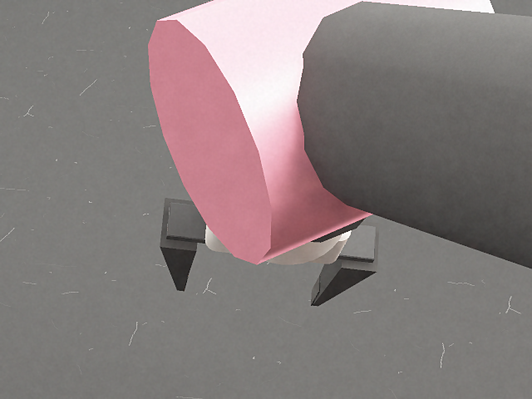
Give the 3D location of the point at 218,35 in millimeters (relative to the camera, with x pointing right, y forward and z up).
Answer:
(-19, 549, 64)

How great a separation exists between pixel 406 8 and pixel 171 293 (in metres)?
0.557

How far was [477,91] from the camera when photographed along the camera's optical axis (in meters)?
0.446

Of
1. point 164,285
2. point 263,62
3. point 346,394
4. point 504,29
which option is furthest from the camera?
point 164,285

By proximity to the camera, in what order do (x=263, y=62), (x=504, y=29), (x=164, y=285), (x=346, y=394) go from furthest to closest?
(x=164, y=285), (x=346, y=394), (x=263, y=62), (x=504, y=29)

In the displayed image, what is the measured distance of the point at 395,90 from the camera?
0.486 metres

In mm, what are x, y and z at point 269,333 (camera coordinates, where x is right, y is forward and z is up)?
(3, 1009, -96)

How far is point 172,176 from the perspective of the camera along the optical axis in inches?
46.29

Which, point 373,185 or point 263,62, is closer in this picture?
point 373,185

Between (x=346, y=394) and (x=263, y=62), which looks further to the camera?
(x=346, y=394)

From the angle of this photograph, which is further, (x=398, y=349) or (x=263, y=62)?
(x=398, y=349)

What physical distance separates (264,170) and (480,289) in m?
0.515

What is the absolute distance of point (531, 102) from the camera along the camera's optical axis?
421mm

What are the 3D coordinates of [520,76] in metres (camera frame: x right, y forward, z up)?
(0.078, 0.433, 0.038)

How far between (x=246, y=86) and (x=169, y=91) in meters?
0.075

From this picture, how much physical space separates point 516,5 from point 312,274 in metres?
0.427

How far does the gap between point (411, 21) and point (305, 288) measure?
0.549 metres

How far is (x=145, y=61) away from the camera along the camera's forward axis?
4.365ft

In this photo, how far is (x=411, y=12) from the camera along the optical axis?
1.714 ft

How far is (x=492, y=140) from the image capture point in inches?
17.04

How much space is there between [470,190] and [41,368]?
0.612m

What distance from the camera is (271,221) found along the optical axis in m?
0.552

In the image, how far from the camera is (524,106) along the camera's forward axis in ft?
1.390
